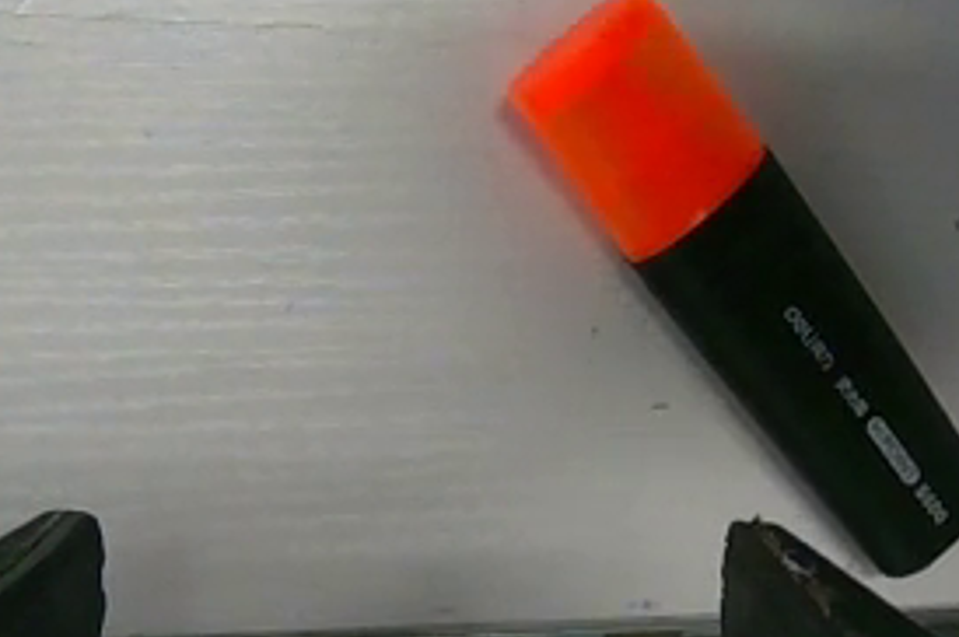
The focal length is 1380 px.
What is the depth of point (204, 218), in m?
0.204
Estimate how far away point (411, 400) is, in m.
0.215
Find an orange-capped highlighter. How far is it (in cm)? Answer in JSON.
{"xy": [624, 103], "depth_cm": 20.1}
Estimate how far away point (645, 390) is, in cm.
22.3
